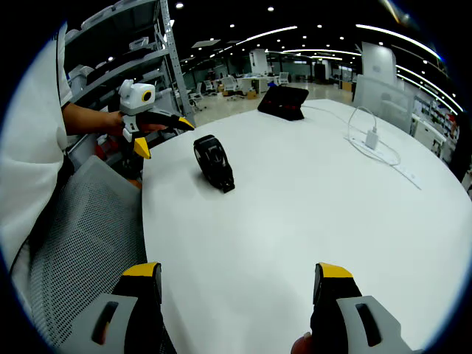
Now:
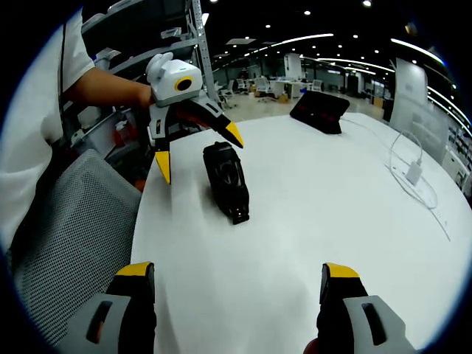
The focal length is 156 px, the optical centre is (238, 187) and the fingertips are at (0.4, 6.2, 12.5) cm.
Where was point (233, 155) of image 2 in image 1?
[217, 142]
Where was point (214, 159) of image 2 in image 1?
[203, 147]
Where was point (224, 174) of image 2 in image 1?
[213, 155]
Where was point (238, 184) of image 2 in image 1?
[223, 163]
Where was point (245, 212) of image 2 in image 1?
[231, 182]
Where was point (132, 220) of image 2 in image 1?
[136, 212]
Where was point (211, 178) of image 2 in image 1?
[201, 163]
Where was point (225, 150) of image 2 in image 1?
[210, 140]
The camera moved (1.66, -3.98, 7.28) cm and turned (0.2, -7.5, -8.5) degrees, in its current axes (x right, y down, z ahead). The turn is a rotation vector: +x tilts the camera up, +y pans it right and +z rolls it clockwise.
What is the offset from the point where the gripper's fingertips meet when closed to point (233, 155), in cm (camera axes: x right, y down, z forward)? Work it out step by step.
Match in image 1: (217, 142)
Lens distortion: too large to triangulate
Depth ≈ 21.3 cm
Right of the camera = (x - centre x) * depth / focal length = (233 - 238) * 21.3 / 156 = -0.7 cm
Down from the camera = (y - centre y) * depth / focal length = (155 - 187) * 21.3 / 156 = -4.4 cm
From the fingertips = (right, down, depth) - fingertips = (-0.7, -4.4, 21.3) - (0.4, 6.2, 12.5) = (-1.1, -10.6, 8.8) cm
Between the fingers? no
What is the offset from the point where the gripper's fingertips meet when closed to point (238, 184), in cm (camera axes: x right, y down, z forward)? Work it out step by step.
Match in image 1: (223, 163)
Lens distortion: small
Without the rotation = (223, 163) rotated by (-0.2, 7.5, 8.5) degrees = (247, 163)
Parallax in y = 163 - 184 = -21 px
Pixels from centre = 163 - 187 = -24 px
Depth = (focal length * move down - pixels from centre * move ahead) / parallax = (156 * (-3.98) - (-24) * 7.28) / (-21) = (-620.88 - (-174.72)) / (-21) = -446.16 / (-21) = 21.2 cm
Right of the camera = (x - centre x) * depth / focal length = (238 - 238) * 21.2 / 156 = 0.0 cm
Down from the camera = (y - centre y) * depth / focal length = (184 - 187) * 21.2 / 156 = -0.4 cm
From the fingertips = (right, down, depth) - fingertips = (0.0, -0.4, 21.2) - (0.4, 6.2, 12.5) = (-0.4, -6.6, 8.7) cm
Between the fingers? no
